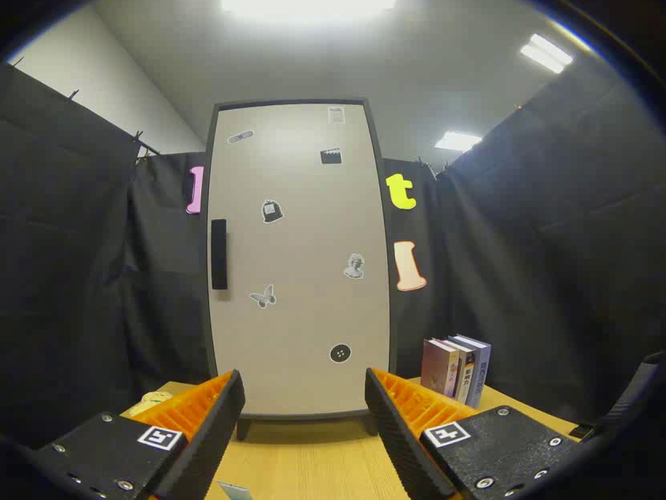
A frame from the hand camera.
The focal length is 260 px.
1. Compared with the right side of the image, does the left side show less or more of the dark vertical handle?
More
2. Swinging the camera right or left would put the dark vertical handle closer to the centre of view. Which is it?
Left
